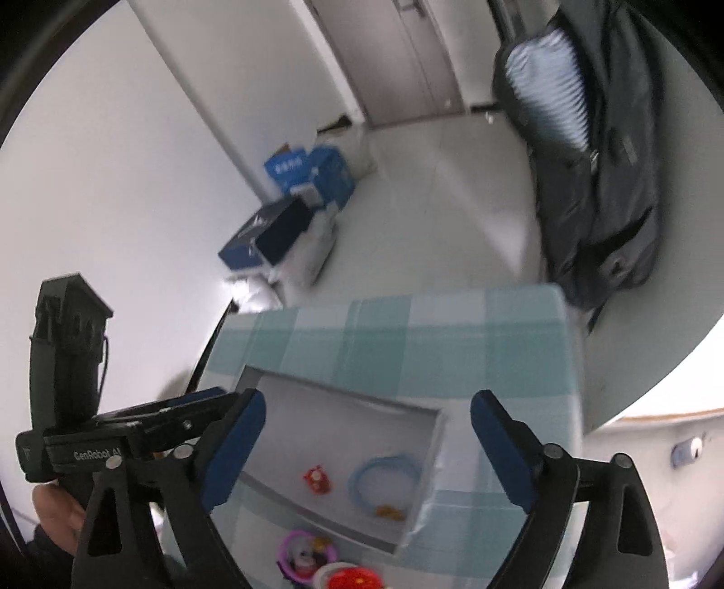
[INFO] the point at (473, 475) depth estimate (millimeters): 173
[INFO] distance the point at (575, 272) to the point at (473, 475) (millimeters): 295
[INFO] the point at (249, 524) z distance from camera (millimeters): 202
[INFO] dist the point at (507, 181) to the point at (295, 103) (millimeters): 1315
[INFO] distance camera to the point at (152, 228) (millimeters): 744
